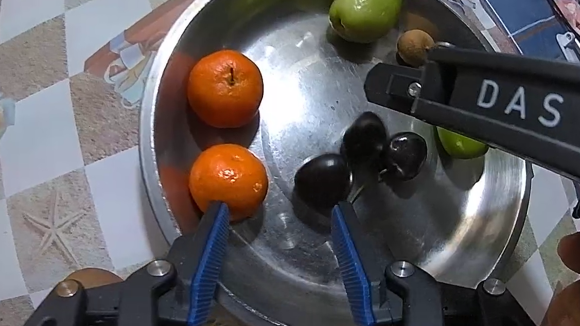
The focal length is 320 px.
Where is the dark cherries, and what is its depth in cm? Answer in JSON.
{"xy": [323, 180], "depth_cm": 15.1}
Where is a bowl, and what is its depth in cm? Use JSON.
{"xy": [499, 256], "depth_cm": 13.7}
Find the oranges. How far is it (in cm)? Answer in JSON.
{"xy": [225, 87], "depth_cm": 14.9}
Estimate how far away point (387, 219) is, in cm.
17.0
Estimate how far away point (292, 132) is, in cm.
18.0
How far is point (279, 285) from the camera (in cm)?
14.4
